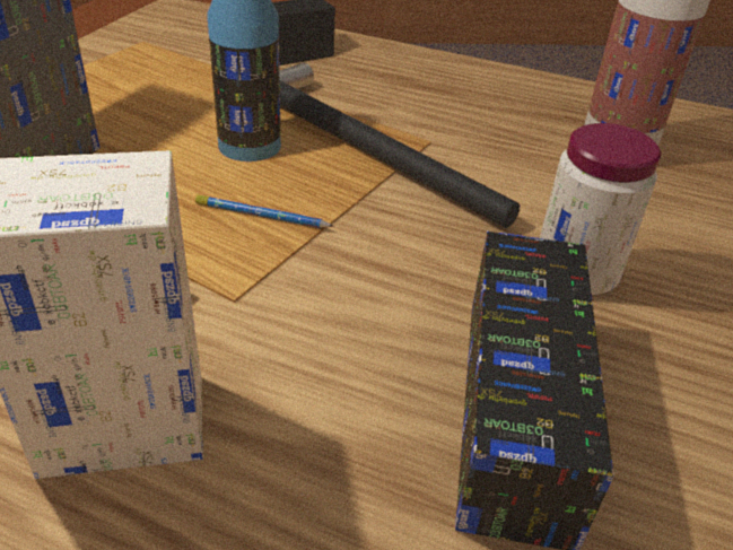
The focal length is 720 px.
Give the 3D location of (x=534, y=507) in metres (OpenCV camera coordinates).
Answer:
(0.088, 0.122, 0.376)

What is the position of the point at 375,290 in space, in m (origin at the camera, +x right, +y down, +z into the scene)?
(0.007, 0.012, 0.558)

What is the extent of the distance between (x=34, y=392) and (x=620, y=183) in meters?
0.393

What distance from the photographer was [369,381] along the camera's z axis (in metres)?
0.485

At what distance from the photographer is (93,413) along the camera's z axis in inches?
15.20

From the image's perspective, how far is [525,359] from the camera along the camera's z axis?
0.407 m

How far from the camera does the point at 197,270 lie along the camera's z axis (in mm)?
561

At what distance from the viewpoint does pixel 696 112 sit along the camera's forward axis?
32.92 inches

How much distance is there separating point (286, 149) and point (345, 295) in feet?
0.734

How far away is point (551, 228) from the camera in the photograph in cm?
54.9

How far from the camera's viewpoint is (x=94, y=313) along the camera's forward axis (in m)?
0.343

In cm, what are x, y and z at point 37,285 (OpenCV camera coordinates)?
(-15.1, 0.5, 32.6)

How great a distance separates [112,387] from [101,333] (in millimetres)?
40

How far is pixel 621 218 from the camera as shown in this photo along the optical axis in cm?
51.5

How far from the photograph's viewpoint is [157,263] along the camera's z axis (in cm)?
33.1

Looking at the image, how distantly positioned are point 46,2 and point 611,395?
53.4cm
